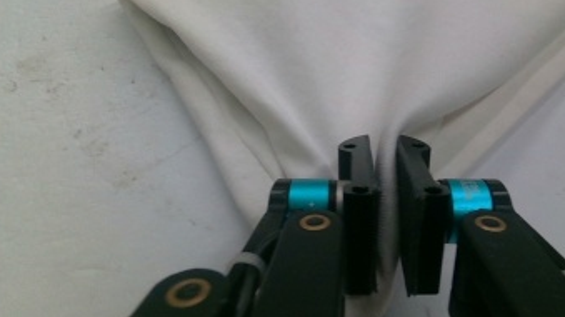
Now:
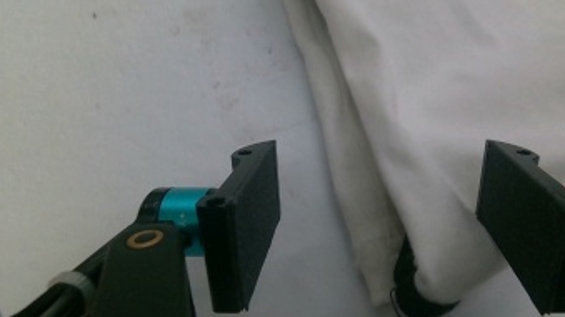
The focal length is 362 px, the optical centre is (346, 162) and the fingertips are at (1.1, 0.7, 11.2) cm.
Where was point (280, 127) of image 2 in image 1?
[164, 157]
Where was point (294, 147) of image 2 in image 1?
[184, 173]
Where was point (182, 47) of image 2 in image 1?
[25, 103]
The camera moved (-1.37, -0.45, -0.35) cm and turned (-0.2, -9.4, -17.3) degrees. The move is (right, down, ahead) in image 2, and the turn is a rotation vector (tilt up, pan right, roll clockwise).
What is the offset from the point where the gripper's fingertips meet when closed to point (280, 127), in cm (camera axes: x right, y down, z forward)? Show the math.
Same point in image 1: (164, 157)
Lens distortion: small
With the camera's turn undone = (164, 157) rotated by (0.2, 9.4, 17.3) degrees = (242, 114)
Parallax in x = 242 - 280 = -38 px
Pixels from centre = 242 - 346 = -104 px
Depth = (focal length · move right - pixels from centre · move ahead) / parallax = (362 · (-1.37) - (-104) · (-0.35)) / (-38) = (-495.94 - 36.4) / (-38) = -532.34 / (-38) = 14.0 cm
Right of the camera = (x - centre x) · depth / focal length = (280 - 346) · 14.0 / 362 = -2.6 cm
Down from the camera = (y - centre y) · depth / focal length = (127 - 162) · 14.0 / 362 = -1.4 cm
Offset = (right, down, depth) - fingertips = (-2.6, -1.4, 14.0) - (1.1, 0.7, 11.2) = (-3.7, -2.1, 2.8) cm
Is that point where the fingertips would close? no
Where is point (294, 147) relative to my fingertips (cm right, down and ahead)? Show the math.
Same point in image 1: (184, 173)
Lens distortion: small
With the camera's turn undone = (184, 173) rotated by (0.2, 9.4, 17.3) degrees = (254, 134)
Parallax in x = 254 - 294 = -40 px
Pixels from centre = 254 - 346 = -92 px
Depth = (focal length · move right - pixels from centre · move ahead) / parallax = (362 · (-1.37) - (-92) · (-0.35)) / (-40) = (-495.94 - 32.2) / (-40) = -528.14 / (-40) = 13.2 cm
Right of the camera = (x - centre x) · depth / focal length = (294 - 346) · 13.2 / 362 = -1.9 cm
Down from the camera = (y - centre y) · depth / focal length = (147 - 162) · 13.2 / 362 = -0.5 cm
Offset = (right, down, depth) - fingertips = (-1.9, -0.5, 13.2) - (1.1, 0.7, 11.2) = (-3.0, -1.2, 2.0) cm
Is that point where the fingertips would close? no
